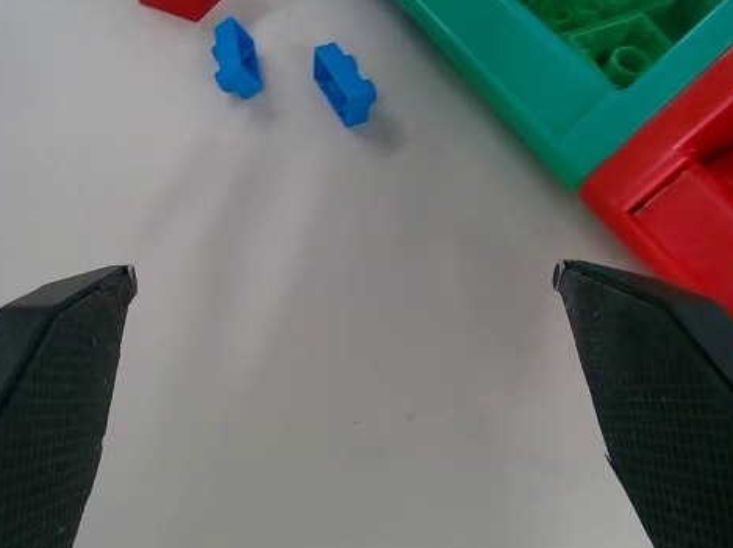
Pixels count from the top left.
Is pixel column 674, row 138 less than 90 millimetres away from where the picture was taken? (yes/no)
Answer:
no
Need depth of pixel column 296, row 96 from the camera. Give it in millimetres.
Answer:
231 millimetres
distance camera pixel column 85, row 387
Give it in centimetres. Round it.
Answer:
8 centimetres
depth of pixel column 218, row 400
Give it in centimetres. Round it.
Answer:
17 centimetres
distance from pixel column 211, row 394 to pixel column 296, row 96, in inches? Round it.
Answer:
5 inches
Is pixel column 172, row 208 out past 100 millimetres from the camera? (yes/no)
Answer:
yes
